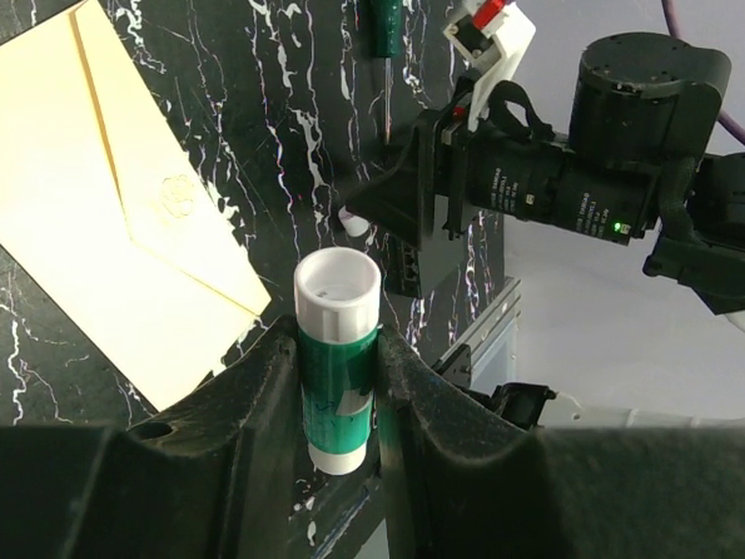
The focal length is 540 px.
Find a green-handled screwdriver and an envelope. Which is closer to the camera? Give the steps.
Green-handled screwdriver: pixel (388, 4), depth ≈ 44.3 cm
Envelope: pixel (39, 133), depth ≈ 25.6 cm
Comparison: 25.6 < 44.3
Closer to the camera: envelope
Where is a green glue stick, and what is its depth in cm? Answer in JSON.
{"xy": [337, 273], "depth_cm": 12.4}
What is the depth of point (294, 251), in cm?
42.1
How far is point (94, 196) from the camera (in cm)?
28.2
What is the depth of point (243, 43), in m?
0.351
